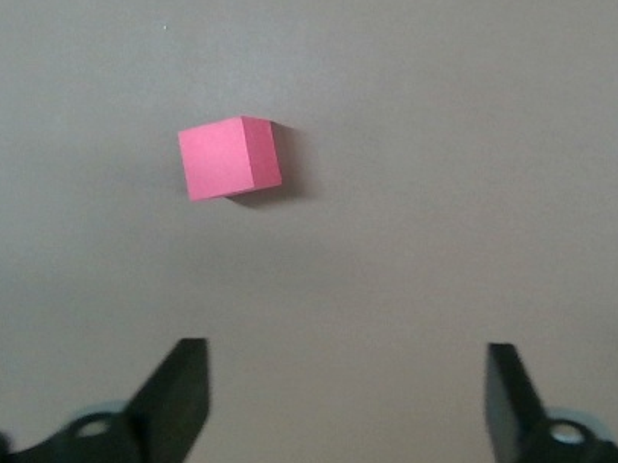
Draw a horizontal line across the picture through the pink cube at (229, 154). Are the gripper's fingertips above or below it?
below
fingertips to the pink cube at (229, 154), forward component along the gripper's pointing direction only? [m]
0.317 m
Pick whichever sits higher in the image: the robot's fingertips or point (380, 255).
point (380, 255)
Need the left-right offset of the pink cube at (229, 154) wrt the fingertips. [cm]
11.5 cm left
